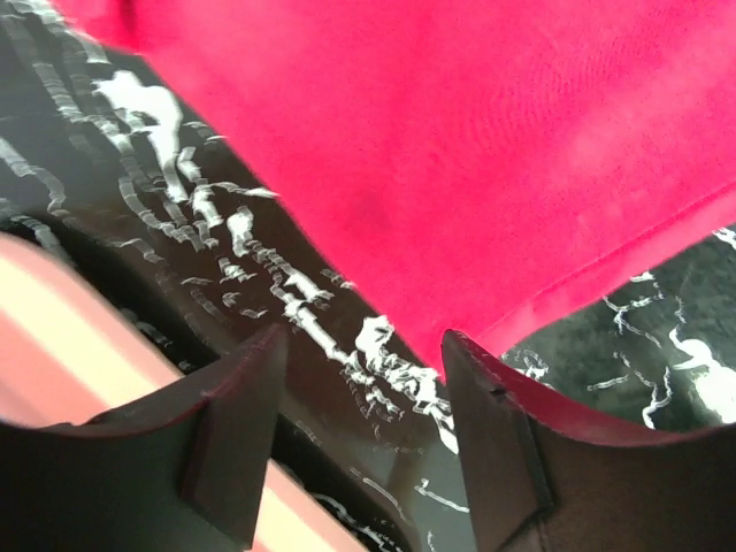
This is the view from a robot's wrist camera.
Prompt: How far in front of the end effector tip, along its axis, is the red cloth near (495, 160)? Report lengths in centimeters. Round it. Return JSON.
Response: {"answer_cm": 4}

Prompt: Relative to my gripper, is the red cloth near (495, 160) on the left or the right? Return JSON.
Response: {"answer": "right"}

